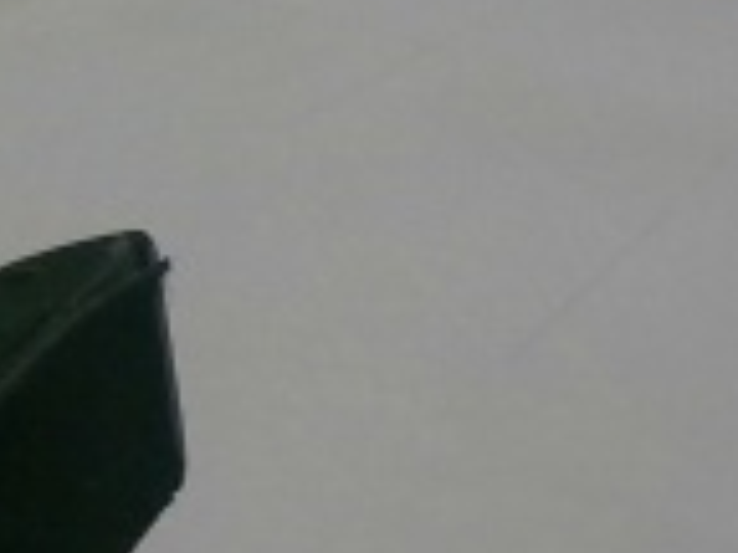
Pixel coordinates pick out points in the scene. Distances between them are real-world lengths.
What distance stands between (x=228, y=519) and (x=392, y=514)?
0.092 feet

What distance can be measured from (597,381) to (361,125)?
137mm

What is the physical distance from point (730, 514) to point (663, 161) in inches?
5.36

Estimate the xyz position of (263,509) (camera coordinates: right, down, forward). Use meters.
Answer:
(-0.017, 0.041, 0.207)

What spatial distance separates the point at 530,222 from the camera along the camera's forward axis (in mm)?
282

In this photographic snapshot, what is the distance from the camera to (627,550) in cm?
18.6

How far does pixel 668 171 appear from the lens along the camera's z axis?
0.299 metres

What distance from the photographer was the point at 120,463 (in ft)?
0.274

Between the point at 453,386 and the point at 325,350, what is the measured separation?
0.030m

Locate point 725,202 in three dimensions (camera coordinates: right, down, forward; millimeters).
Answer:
(93, -19, 282)

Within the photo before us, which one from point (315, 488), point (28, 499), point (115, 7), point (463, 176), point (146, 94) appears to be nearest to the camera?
point (28, 499)

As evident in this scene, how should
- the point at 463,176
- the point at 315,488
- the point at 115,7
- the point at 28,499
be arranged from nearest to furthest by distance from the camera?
the point at 28,499 < the point at 315,488 < the point at 463,176 < the point at 115,7

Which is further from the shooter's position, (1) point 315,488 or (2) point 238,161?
(2) point 238,161

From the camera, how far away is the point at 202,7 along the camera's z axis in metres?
0.432

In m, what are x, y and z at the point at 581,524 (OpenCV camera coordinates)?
(0.037, 0.043, 0.193)

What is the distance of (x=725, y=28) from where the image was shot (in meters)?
0.385

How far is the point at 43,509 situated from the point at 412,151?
0.253 meters

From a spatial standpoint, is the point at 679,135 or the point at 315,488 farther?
the point at 679,135

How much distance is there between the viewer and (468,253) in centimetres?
27.2

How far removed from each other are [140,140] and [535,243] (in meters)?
0.127

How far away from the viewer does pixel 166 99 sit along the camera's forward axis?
0.362 meters

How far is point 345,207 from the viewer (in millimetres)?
295

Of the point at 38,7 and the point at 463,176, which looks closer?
the point at 463,176
